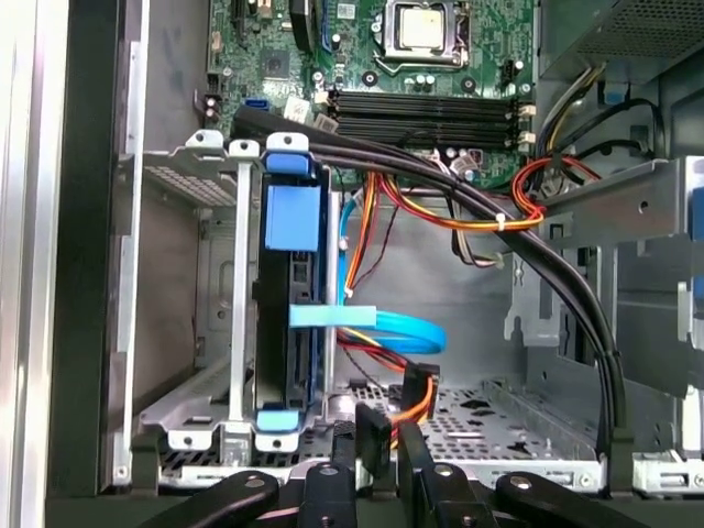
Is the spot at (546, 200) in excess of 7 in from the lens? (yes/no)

yes

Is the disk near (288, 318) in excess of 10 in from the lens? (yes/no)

no

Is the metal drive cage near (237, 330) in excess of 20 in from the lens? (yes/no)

no

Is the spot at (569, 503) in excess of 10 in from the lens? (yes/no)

no

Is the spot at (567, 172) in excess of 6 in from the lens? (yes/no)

yes

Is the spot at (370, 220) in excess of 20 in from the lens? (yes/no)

no

